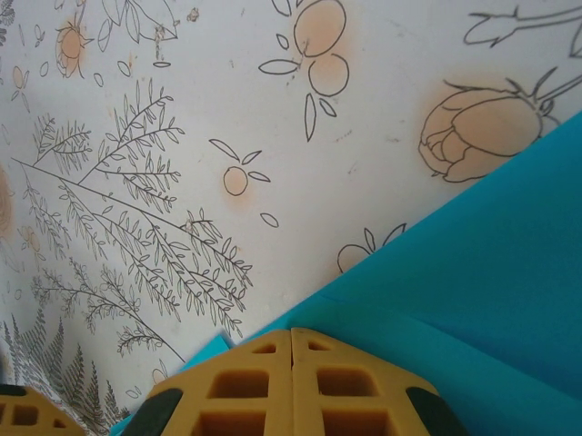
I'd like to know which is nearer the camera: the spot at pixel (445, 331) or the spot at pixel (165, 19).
spot at pixel (445, 331)
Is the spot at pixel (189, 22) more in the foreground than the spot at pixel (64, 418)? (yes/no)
yes
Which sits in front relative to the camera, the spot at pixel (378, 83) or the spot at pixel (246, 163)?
spot at pixel (378, 83)
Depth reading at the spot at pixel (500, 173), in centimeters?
6.0
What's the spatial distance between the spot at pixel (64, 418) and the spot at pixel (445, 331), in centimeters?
18.3
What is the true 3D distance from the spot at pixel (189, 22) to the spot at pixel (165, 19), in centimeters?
1.0
